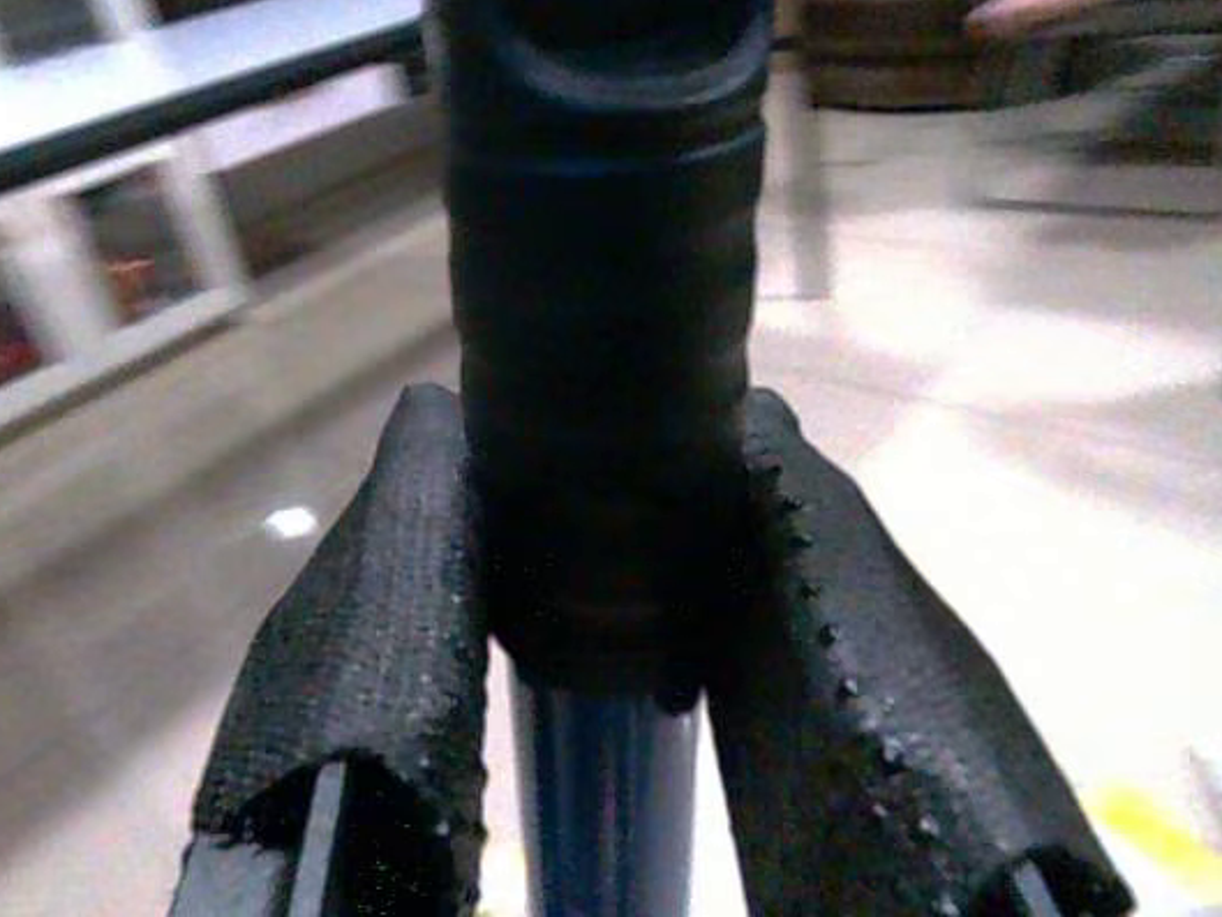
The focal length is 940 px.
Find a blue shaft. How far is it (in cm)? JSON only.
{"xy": [604, 761], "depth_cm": 8.8}
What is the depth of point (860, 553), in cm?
6.9
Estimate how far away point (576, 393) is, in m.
0.068
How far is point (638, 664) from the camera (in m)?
0.080
